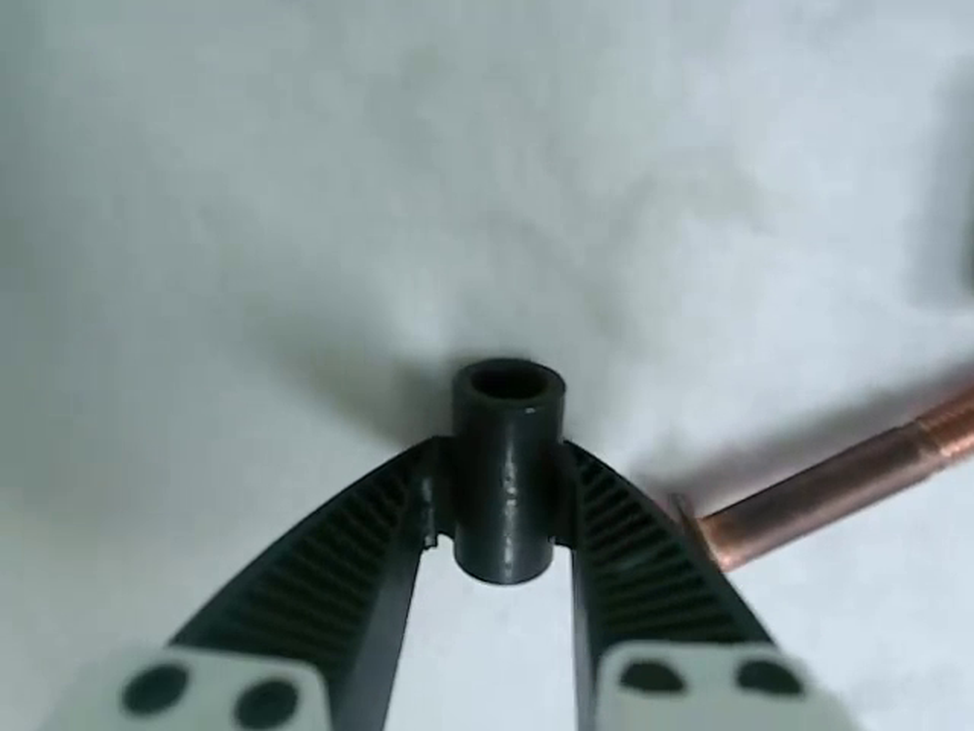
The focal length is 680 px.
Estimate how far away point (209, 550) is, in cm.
13.2
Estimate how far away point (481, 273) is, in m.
0.105
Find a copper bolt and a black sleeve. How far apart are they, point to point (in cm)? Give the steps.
Copper bolt: pixel (830, 488), depth ≈ 10.8 cm
Black sleeve: pixel (510, 459), depth ≈ 10.8 cm
Offset across the image ≈ 5.0 cm
Depth offset = 10.8 − 10.8 = 0.0 cm
Total distance = √(offset across the image² + depth offset²) = √(5.0² + 0.0²) = 5.0 cm
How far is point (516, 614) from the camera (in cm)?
13.7
